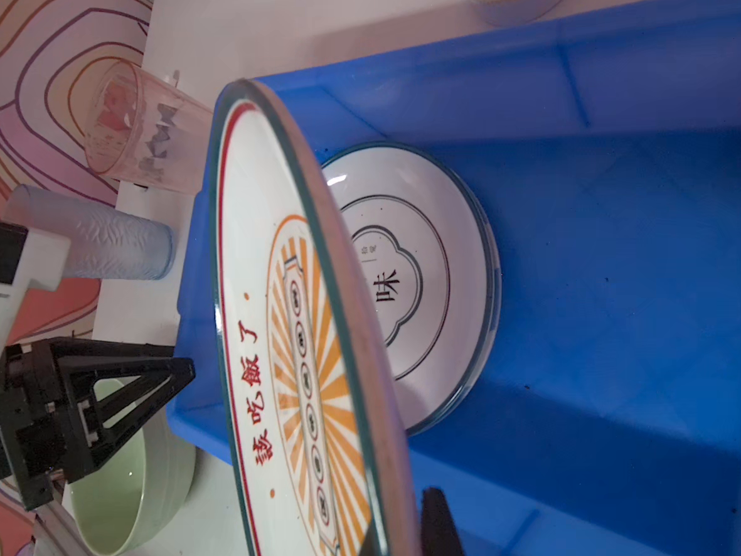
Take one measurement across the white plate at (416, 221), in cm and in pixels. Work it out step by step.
True size ≈ 16.5 cm
Edges: (389, 143), (467, 391)
Apparent size = √((467 − 389)² + (391 − 143)²) = 260 px
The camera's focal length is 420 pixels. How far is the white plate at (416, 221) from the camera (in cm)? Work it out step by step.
Depth = focal length × true size ÷ apparent size = 420 × 16.5 ÷ 260 = 26.7 cm
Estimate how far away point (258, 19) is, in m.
0.472
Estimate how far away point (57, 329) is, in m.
0.624
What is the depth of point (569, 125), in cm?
25.7
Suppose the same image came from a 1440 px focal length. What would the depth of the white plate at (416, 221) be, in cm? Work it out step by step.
Depth = focal length × true size ÷ apparent size = 1440 × 16.5 ÷ 260 = 91.4 cm
